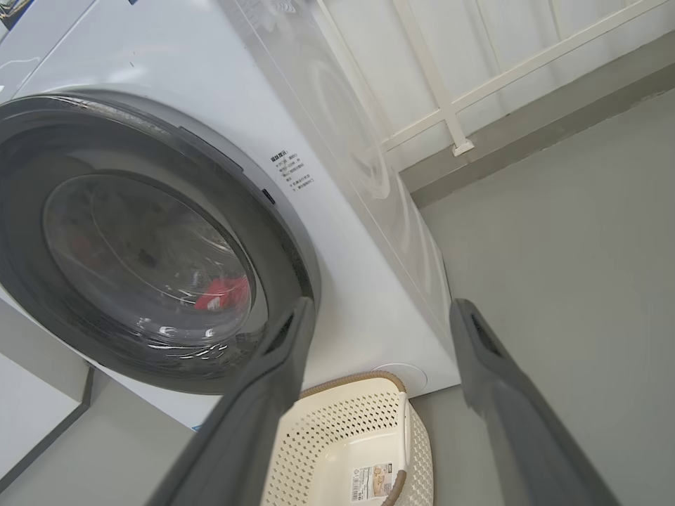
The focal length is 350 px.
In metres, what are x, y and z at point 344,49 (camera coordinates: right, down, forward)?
(0.024, -0.697, 1.240)

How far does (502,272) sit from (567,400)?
356mm

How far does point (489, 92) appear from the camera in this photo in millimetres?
1191

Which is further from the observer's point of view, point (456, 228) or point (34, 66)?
point (456, 228)

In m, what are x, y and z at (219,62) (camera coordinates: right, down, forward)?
(-0.117, -0.189, 0.367)

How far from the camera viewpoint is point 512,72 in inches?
45.15

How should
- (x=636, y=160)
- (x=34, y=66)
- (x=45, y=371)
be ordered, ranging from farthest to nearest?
(x=45, y=371) → (x=636, y=160) → (x=34, y=66)

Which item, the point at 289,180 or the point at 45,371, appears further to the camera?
the point at 45,371

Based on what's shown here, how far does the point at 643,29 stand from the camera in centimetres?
111.3

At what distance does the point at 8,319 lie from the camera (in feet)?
5.790

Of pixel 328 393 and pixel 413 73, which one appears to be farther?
pixel 413 73

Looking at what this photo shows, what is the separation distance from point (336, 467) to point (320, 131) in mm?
598

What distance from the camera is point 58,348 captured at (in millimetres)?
1908

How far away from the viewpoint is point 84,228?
22.28 inches

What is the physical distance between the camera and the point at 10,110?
368mm

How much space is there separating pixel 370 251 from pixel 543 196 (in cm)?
72.1

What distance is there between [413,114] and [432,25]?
0.919ft

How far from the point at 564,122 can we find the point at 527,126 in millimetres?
120

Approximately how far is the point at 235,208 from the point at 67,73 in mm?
224

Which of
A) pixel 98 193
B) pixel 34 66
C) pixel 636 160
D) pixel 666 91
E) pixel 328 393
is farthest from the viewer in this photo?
pixel 666 91

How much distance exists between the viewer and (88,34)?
0.371m

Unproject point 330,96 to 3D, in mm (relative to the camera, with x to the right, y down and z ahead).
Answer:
(-10, -247, 572)

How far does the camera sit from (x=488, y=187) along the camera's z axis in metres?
1.135
